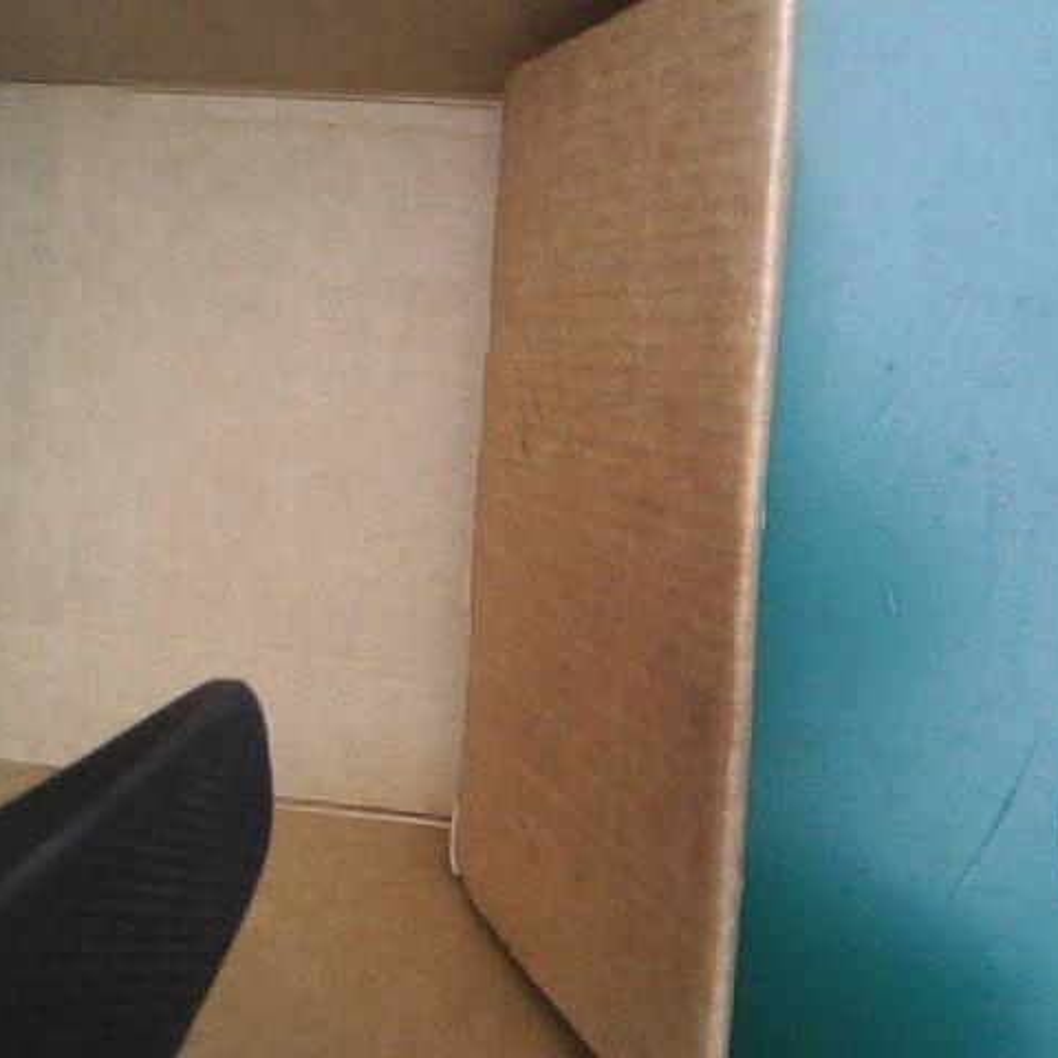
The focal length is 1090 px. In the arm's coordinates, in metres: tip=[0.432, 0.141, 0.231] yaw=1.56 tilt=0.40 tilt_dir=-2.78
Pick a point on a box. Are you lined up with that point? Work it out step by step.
Box: at (366, 362)
Going straight down, the gripper lands at: (704, 706)
Offset right in the image ≈ -0.098 m
Offset up in the image ≈ 0.060 m
Image right, in the arm's axes = (cos(yaw), sin(yaw)) = (cos(1.56), sin(1.56)) = (0.011, 1.000)
Image up, in the arm's axes = (-sin(yaw), cos(yaw)) = (-1.000, 0.011)
Move = offset right × image right + offset up × image up = -0.098 × (0.011, 1.000) + 0.060 × (-1.000, 0.011) = (-0.061, -0.097) m
Target = tip + move = (0.432, 0.141) + (-0.061, -0.097) = (0.371, 0.044) m
Length of the move = √((-0.061)² + (-0.097)²) = 0.115 m
Lined up (within 0.02 m)? 0.115 ≥ 0.02, so no
